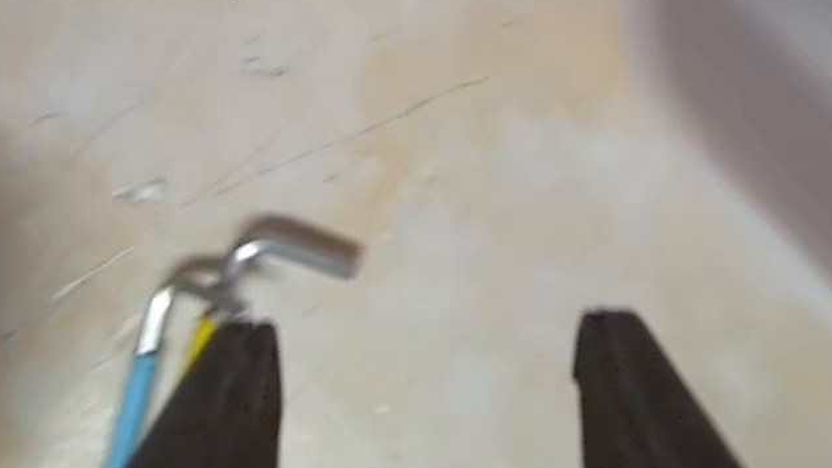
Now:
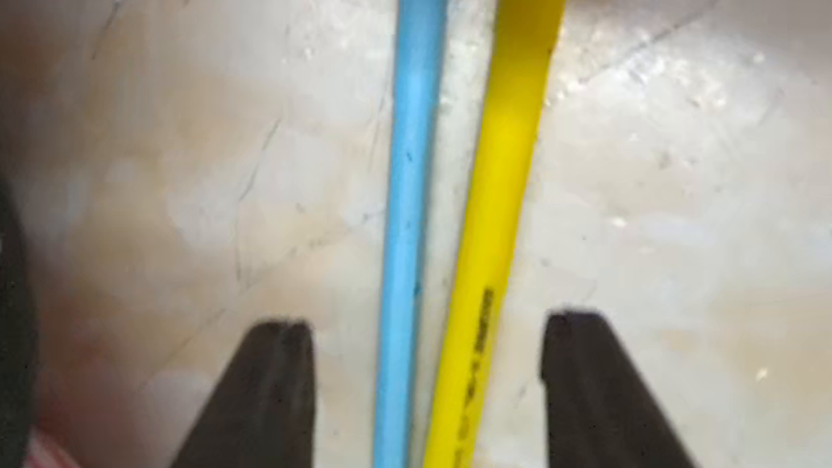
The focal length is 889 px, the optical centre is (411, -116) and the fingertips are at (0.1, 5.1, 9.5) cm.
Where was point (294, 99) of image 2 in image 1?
[52, 440]
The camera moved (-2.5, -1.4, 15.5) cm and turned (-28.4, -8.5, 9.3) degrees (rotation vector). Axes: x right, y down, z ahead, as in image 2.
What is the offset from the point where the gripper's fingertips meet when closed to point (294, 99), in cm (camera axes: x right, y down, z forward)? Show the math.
Same point in image 1: (52, 440)
Lens distortion: small, but non-square pixels can throw off triangulation
Depth by eye: about 14.0 cm
Right of the camera: about -1.9 cm
Down from the camera: about 3.2 cm
From the fingertips = (right, down, depth) - fingertips = (-1.9, 3.2, 14.0) - (0.1, 5.1, 9.5) = (-2.0, -1.9, 4.5) cm
Between the fingers? no
